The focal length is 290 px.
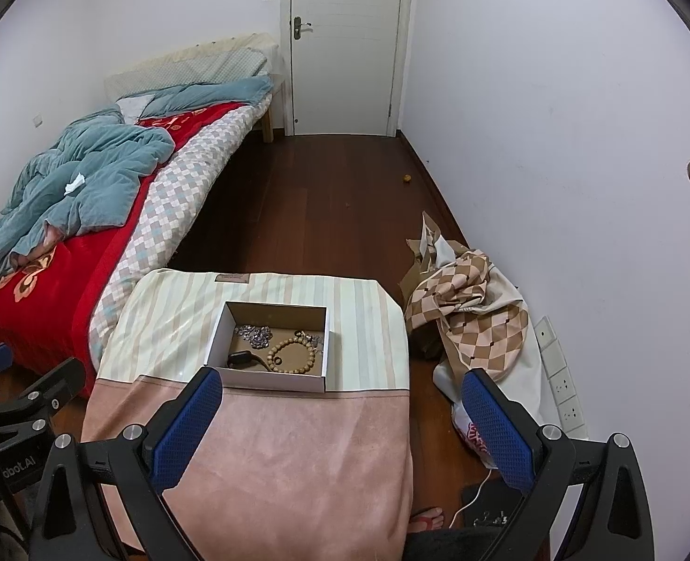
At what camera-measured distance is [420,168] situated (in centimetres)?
178.4

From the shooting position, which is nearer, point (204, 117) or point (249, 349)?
point (249, 349)

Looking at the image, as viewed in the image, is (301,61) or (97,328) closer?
(97,328)

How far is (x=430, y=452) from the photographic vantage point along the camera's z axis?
29.09 inches

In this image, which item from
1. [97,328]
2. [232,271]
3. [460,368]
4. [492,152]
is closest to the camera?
[97,328]

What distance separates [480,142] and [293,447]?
123.5 centimetres

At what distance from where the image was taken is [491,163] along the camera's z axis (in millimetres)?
962

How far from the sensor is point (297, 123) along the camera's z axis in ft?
6.97

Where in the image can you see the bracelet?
(291, 354)

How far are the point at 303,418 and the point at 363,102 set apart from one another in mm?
2312

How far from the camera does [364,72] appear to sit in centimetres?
180.4

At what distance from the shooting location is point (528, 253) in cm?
79.7

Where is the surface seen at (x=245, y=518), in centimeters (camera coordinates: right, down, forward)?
(-14.0, 33.6, 28.8)

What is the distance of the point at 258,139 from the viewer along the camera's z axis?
2.14 m

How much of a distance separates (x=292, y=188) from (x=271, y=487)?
1562mm

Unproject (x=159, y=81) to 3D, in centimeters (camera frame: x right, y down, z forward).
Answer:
(-144.2, -157.4, 150.2)

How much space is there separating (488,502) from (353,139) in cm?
243.4

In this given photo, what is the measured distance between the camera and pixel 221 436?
369mm
